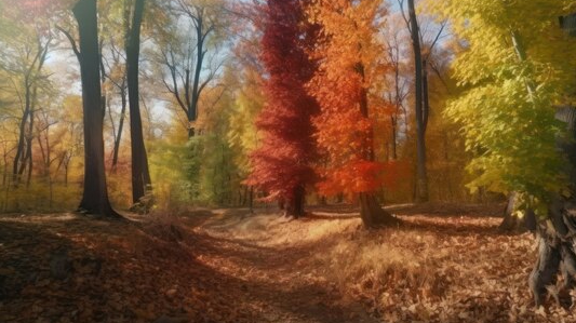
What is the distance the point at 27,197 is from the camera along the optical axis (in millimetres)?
17559

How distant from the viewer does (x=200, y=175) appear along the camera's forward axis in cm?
2551

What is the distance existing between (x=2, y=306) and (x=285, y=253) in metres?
7.54

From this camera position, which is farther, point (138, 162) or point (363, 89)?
point (138, 162)

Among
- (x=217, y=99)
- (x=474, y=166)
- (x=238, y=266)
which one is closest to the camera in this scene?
(x=474, y=166)

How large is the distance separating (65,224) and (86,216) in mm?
1253

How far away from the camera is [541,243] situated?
17.3 feet

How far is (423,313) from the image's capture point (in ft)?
16.8

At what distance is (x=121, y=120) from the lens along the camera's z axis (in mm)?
30932

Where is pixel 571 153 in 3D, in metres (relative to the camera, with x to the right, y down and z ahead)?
(7.30, -0.20, 8.00)

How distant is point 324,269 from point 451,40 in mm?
17847

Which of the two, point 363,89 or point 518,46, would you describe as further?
point 363,89

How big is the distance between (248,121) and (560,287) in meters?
18.3

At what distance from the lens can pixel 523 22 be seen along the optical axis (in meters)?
5.55

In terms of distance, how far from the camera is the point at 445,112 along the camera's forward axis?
6.69 metres

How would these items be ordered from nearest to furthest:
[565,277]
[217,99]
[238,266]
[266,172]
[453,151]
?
[565,277]
[238,266]
[266,172]
[453,151]
[217,99]

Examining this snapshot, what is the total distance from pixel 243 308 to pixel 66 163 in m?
35.9

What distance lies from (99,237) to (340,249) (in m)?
5.71

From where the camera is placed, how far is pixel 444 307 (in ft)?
16.8

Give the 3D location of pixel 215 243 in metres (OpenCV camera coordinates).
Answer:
(-2.60, 2.96, 11.81)

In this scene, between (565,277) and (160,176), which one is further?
(160,176)

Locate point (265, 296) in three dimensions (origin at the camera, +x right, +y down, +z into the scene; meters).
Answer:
(-0.47, 2.87, 6.93)

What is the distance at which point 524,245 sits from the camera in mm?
6700
